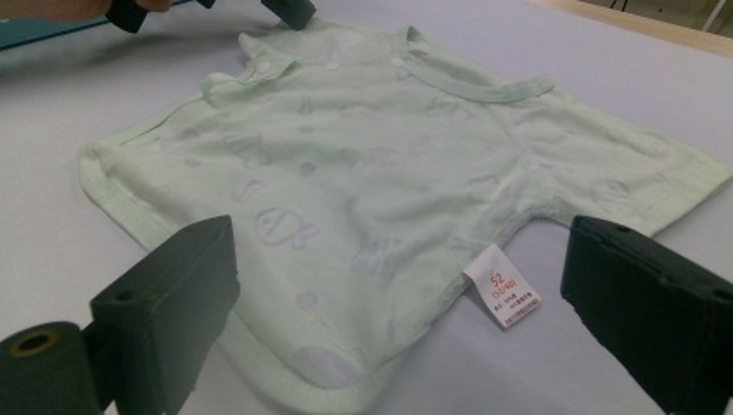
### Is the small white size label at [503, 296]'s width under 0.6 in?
no

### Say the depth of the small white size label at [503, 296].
around 143 mm

